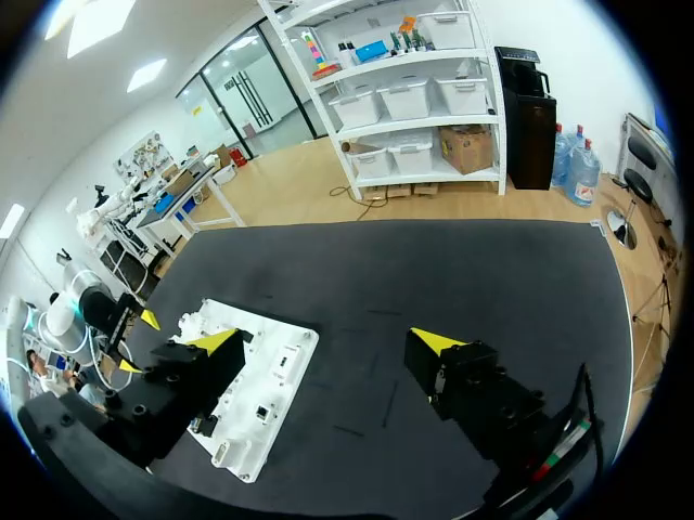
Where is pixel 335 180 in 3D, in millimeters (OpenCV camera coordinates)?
(5, -659, 1983)

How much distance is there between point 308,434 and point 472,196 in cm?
149.6

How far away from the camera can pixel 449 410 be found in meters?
0.062

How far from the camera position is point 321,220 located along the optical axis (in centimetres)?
166.4

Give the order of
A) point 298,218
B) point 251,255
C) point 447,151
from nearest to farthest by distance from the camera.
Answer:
point 251,255
point 447,151
point 298,218

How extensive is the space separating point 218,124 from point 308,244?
3.664 metres

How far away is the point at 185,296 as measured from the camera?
0.503m

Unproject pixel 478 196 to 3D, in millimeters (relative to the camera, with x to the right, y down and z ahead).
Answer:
(913, -365, 1222)

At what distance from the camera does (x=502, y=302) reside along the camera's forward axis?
223 millimetres

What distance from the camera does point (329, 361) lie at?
0.273 metres

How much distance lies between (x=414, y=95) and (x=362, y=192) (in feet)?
2.817

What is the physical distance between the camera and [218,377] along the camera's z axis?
0.246 feet

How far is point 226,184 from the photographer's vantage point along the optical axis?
3.254 m

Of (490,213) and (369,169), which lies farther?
(369,169)

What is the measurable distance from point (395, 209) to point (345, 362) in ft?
4.307

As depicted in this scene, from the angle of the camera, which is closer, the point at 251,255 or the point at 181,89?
the point at 251,255

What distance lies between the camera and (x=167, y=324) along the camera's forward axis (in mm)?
458

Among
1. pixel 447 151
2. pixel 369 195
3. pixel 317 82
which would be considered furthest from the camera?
pixel 369 195

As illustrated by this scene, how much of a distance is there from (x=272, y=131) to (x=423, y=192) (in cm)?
259.1

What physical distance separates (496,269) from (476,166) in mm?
1197

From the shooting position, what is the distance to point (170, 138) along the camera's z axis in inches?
102.40

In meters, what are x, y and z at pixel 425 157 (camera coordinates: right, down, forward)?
(0.548, -0.585, 1.229)

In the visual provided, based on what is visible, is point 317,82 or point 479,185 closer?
point 317,82
